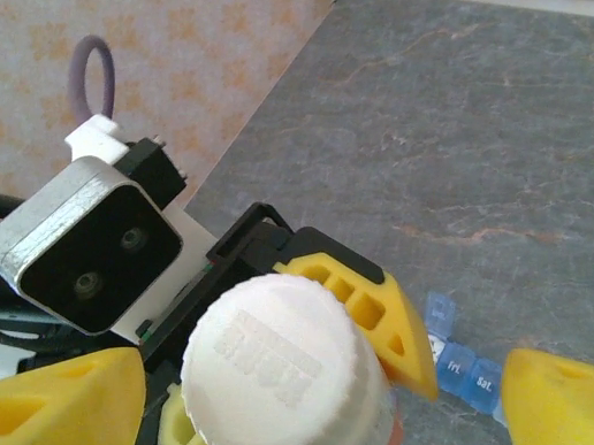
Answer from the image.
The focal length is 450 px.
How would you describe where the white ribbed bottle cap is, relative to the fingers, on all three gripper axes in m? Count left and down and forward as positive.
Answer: [0.01, 0.00, 0.00]
